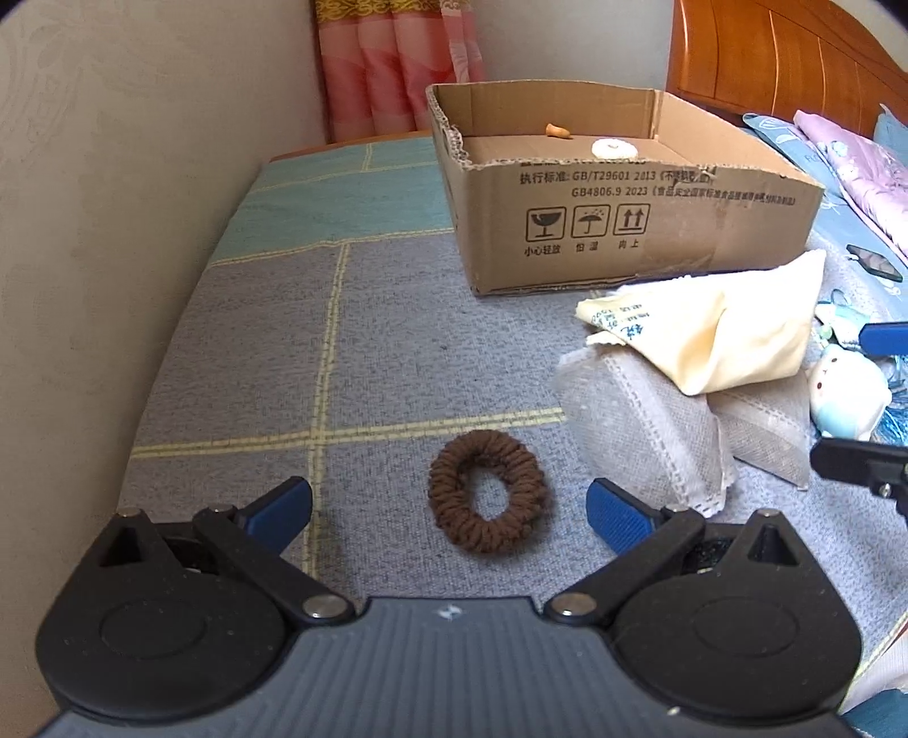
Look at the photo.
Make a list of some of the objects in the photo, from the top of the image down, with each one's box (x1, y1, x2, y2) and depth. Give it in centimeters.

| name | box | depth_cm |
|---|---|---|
| red curtain | [315, 0, 483, 141] | 60.6 |
| cardboard box | [428, 81, 822, 294] | 17.4 |
| white round object | [592, 138, 638, 160] | 30.8 |
| cream cloth | [576, 250, 825, 396] | 13.9 |
| white mesh pouch | [553, 347, 736, 516] | 14.9 |
| white mesh pouch | [708, 372, 813, 490] | 14.6 |
| brown hair tie | [429, 430, 548, 554] | 14.2 |

